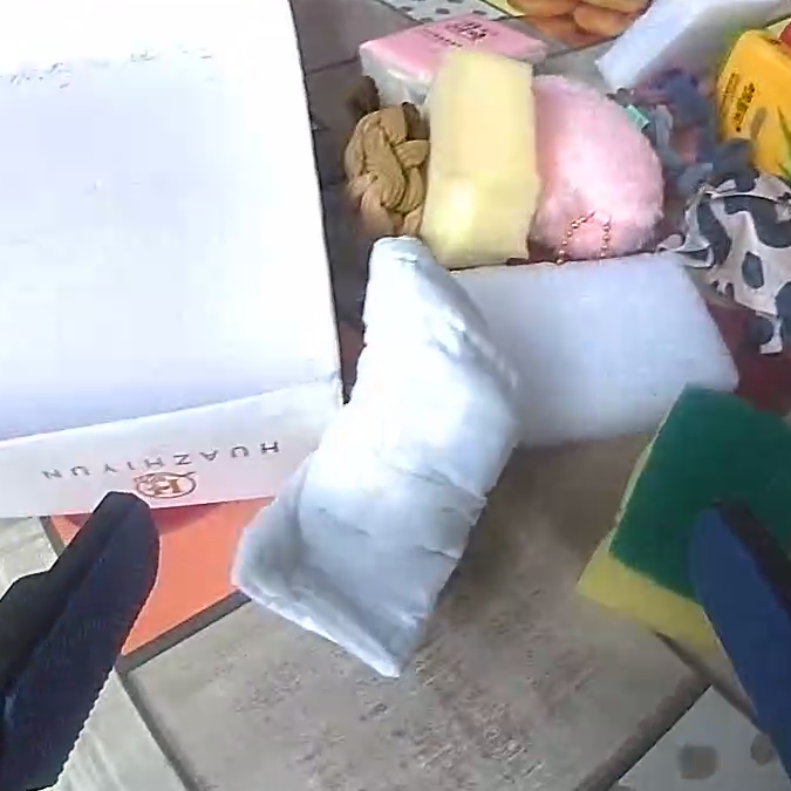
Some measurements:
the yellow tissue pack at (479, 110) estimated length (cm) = 6.4
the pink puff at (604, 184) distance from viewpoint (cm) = 21.9
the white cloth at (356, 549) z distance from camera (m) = 0.150
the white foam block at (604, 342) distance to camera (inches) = 7.6
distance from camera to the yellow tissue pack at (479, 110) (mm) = 202
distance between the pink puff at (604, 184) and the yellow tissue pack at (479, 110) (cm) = 4.7
